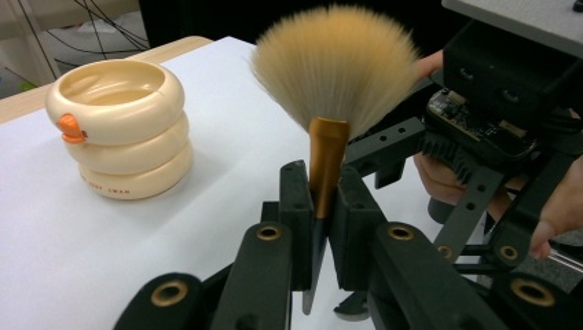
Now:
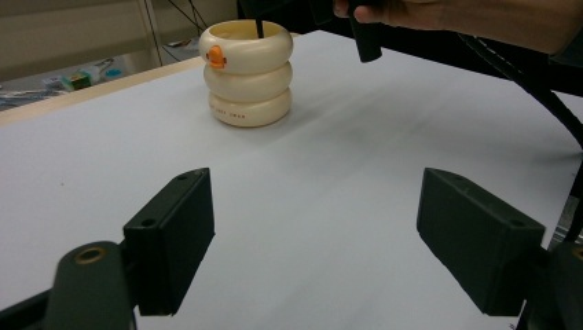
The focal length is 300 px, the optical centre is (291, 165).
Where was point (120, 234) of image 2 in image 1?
out of view
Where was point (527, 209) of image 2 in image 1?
hidden
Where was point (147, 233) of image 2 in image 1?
on the gripper
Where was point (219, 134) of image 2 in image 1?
[96, 213]
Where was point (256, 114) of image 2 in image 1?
[144, 186]
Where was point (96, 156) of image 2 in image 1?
out of view
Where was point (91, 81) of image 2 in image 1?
out of view
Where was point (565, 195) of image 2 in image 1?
hidden
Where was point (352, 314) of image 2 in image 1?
out of view
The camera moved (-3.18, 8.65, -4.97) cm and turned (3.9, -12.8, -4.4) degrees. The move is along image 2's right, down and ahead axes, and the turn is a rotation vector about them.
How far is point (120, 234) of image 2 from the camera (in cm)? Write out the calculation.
In image 1: out of view, so can't triangulate
Estimated depth ≈ 23.1 cm
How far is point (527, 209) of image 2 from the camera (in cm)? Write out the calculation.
In image 1: hidden, so can't triangulate
Estimated depth ≈ 26.2 cm
